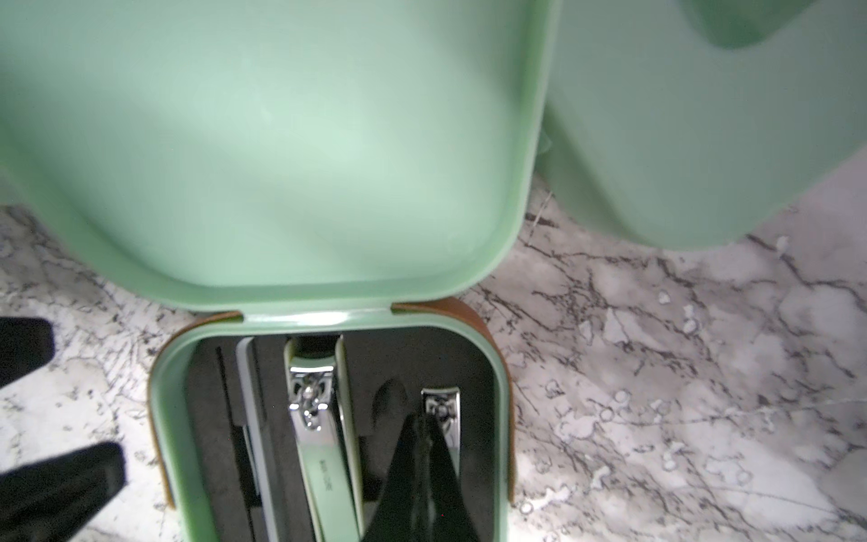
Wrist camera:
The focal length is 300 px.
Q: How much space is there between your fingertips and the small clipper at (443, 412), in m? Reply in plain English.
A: Straight-line range from the fingertips to the small clipper at (443, 412): 0.009 meters.
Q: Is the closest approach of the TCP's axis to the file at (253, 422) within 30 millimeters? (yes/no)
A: no
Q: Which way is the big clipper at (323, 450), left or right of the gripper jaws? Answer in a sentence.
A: To center on the big clipper at (323, 450), the arm must translate left.
